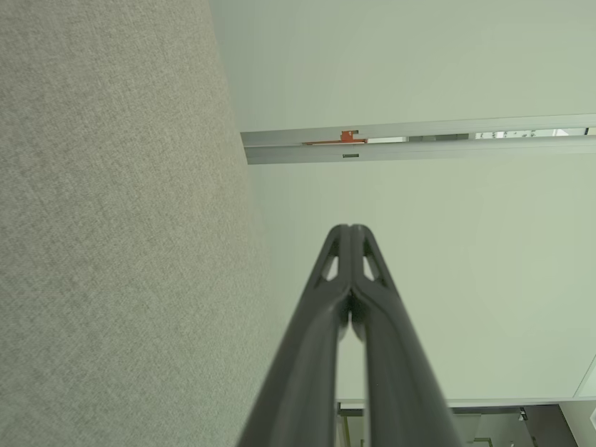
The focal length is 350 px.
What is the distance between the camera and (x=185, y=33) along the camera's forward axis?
0.994 ft

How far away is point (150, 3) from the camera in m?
0.254

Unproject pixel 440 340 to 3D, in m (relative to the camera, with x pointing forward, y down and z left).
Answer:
(1.027, 0.357, -0.436)

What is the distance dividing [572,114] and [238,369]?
756 mm

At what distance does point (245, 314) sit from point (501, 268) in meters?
0.735

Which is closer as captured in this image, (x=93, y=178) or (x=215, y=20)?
(x=93, y=178)

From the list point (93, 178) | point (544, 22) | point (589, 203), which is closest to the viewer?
point (93, 178)

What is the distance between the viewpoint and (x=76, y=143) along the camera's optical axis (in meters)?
0.190

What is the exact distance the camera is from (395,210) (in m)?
0.806

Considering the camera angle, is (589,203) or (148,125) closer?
(148,125)

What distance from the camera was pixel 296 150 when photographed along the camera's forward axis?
2.505ft

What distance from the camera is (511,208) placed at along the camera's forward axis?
75.4 cm

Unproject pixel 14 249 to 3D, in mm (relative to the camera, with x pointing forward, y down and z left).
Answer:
(160, 11, 121)

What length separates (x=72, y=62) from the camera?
0.616ft

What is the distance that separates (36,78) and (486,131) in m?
0.725

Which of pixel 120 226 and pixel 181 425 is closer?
pixel 120 226

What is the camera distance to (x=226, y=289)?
1.157 feet

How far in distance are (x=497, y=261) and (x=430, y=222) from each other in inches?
8.53

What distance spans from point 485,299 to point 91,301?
96.3 cm

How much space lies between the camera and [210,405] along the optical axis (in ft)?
1.031

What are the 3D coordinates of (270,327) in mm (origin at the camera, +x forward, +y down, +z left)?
(493, 143, 35)

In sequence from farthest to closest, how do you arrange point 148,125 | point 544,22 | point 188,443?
point 544,22
point 188,443
point 148,125

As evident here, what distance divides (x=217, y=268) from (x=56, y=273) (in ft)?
0.536
